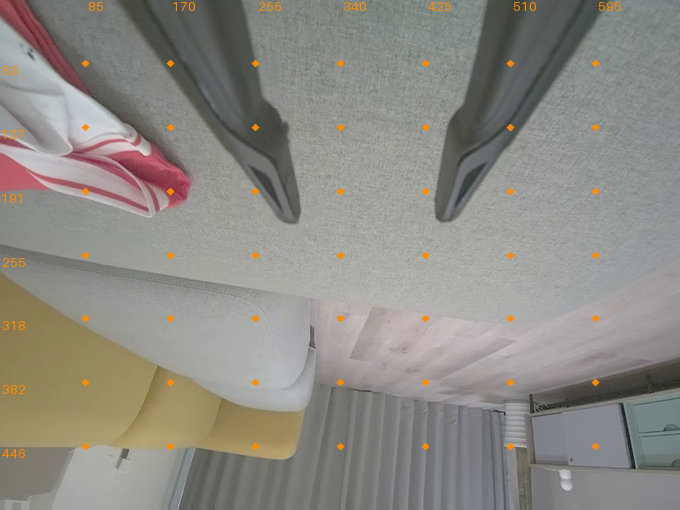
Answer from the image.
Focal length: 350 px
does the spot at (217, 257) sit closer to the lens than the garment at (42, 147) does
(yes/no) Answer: no
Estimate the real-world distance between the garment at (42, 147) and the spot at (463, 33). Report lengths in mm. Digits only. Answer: 233
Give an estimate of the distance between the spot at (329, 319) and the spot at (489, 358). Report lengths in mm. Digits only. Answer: 962
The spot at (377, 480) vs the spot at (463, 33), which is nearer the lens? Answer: spot at (463, 33)
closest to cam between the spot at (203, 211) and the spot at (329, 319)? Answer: spot at (203, 211)
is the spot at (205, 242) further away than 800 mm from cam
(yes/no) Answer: no
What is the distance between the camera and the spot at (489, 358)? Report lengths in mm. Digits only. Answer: 1933
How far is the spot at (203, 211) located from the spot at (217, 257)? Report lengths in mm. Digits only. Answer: 88
